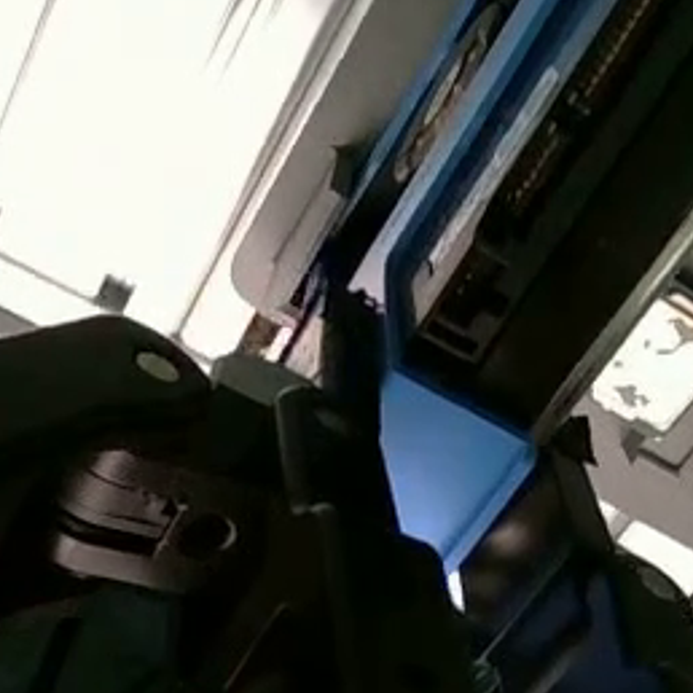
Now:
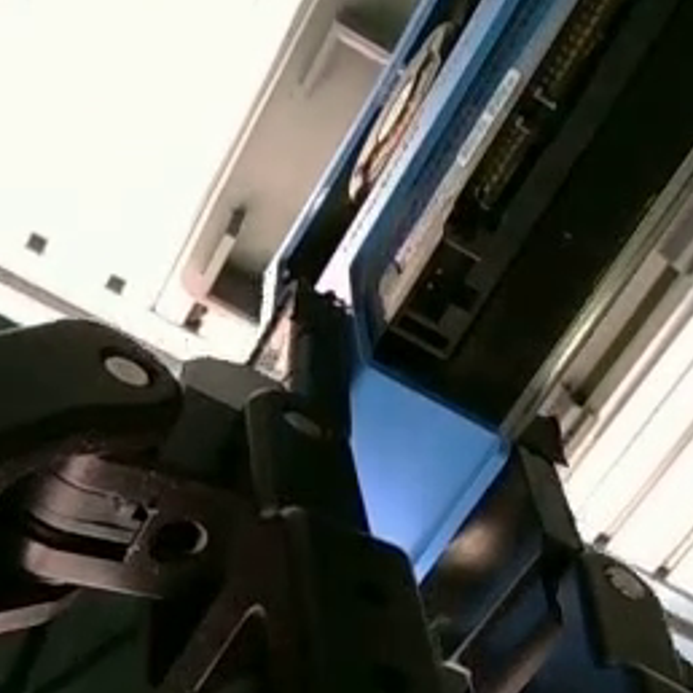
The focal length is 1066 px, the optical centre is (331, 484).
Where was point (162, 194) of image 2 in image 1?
[199, 145]
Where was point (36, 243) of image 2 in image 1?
out of view
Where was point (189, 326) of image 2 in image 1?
hidden
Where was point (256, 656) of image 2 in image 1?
on the gripper
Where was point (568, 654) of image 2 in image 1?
on the gripper
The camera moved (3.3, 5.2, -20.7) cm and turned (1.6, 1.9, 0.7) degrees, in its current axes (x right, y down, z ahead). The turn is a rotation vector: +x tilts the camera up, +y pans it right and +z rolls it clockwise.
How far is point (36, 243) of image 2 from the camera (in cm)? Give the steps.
Match in image 1: out of view, so can't triangulate
Depth ≈ 48.8 cm
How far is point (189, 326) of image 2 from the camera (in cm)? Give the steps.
Match in image 1: hidden, so can't triangulate
Depth ≈ 50.5 cm
